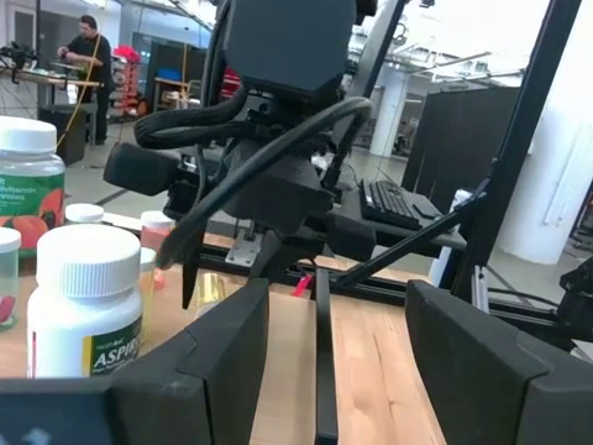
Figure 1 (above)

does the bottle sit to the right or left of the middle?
left
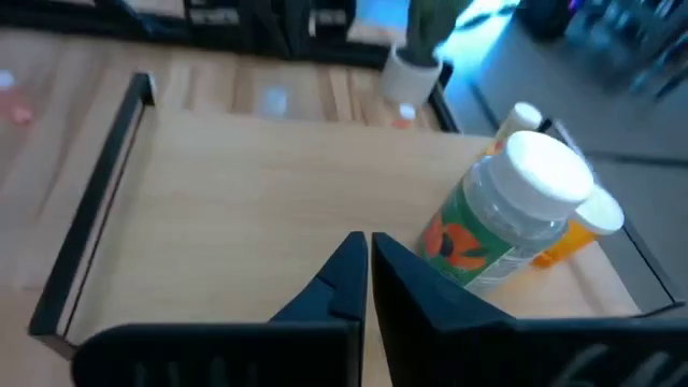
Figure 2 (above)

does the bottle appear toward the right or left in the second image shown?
right
